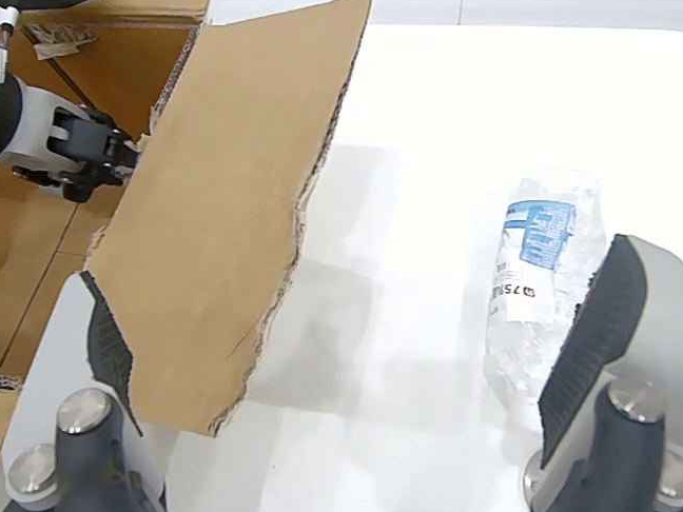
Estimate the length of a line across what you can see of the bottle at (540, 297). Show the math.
Physical size ≈ 17.8 cm
Edges: (512, 420), (570, 169)
Size in the image = √((570 − 512)² + (420 − 169)²) = 258 px
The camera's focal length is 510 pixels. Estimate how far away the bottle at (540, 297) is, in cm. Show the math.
Distance from the camera = focal length × physical size ÷ size in the image = 510 × 17.8 ÷ 258 = 35.2 cm
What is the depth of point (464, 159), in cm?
43.5
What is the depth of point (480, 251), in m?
0.397
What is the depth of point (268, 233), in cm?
23.0
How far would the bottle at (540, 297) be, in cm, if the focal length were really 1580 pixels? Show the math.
Distance from the camera = focal length × physical size ÷ size in the image = 1580 × 17.8 ÷ 258 = 109.0 cm
